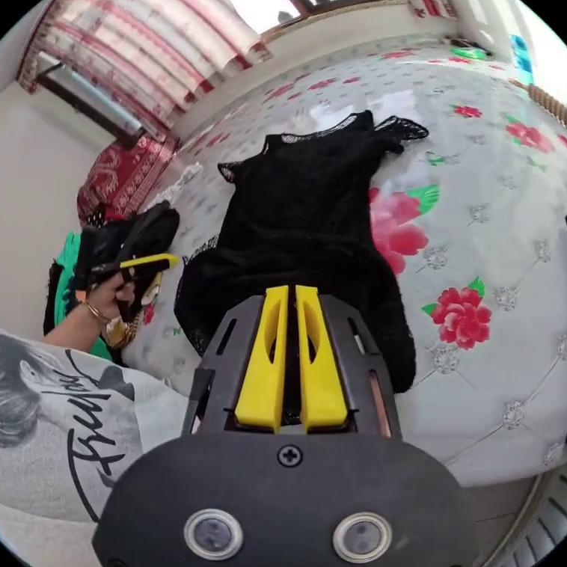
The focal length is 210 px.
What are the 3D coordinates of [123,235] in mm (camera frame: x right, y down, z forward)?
(-890, -282, 966)

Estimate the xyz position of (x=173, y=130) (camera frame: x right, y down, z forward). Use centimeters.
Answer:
(-116.8, -164.9, 173.7)

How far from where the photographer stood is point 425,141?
1.211 feet

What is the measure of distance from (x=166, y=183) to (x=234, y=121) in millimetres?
704

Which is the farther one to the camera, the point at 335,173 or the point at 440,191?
the point at 335,173

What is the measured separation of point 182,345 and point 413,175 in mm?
651

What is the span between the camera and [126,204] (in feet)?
5.12

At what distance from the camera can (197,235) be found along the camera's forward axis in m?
0.68

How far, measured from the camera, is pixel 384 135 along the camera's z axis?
40.7 cm

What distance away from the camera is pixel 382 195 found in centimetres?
37.0

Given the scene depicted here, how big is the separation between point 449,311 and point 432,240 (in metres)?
0.12

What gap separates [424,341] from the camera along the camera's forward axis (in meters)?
0.24

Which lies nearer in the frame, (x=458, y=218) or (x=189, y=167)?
(x=458, y=218)

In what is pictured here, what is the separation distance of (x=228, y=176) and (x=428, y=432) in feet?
2.69

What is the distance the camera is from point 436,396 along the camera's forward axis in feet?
0.65

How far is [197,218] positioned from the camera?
0.74 metres

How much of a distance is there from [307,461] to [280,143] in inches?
31.28

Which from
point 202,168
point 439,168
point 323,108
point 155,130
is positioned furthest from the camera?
point 155,130

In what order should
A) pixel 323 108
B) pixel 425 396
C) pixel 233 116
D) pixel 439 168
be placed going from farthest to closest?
pixel 233 116 > pixel 323 108 > pixel 439 168 > pixel 425 396

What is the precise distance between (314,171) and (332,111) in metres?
0.43

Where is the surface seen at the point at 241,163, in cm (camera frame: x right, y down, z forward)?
(-14.0, -40.2, 63.6)

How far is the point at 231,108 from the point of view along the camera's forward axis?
150.3 centimetres

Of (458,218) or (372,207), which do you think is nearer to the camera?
(458,218)
